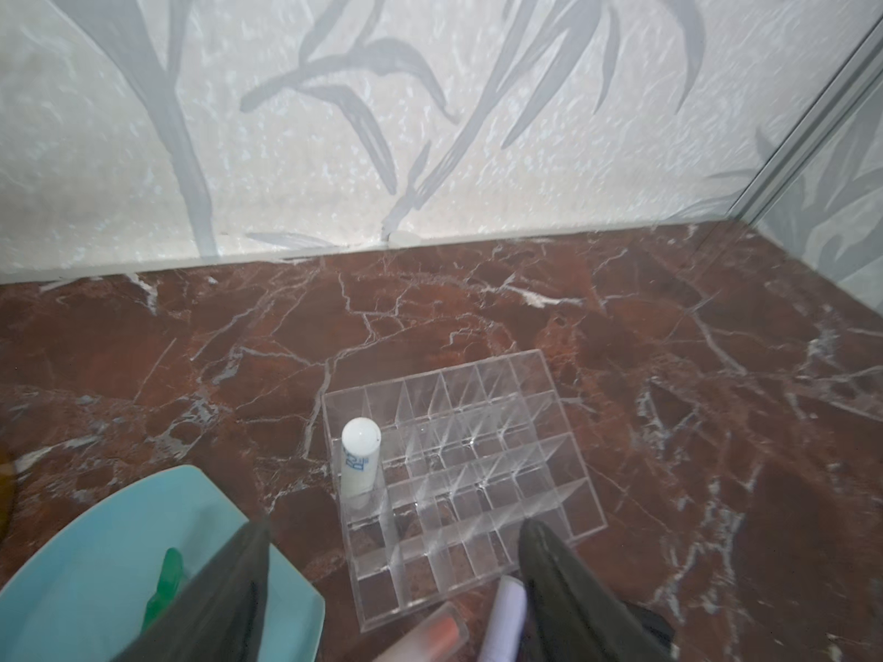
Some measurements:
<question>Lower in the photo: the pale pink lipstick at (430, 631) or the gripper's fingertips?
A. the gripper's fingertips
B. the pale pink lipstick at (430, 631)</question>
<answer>B.</answer>
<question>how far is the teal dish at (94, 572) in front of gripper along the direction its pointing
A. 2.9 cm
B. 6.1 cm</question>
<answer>B.</answer>
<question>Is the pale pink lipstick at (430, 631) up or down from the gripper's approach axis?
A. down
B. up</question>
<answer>A.</answer>
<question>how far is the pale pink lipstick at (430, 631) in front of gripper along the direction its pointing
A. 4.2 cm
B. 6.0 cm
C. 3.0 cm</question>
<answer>A.</answer>
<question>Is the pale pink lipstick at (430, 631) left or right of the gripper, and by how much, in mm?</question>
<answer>right 19 mm</answer>
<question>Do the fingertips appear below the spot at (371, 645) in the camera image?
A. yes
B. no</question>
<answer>B.</answer>
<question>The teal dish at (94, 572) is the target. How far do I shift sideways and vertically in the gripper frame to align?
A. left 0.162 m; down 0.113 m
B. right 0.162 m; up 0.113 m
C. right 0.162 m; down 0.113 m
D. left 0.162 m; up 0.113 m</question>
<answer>A.</answer>
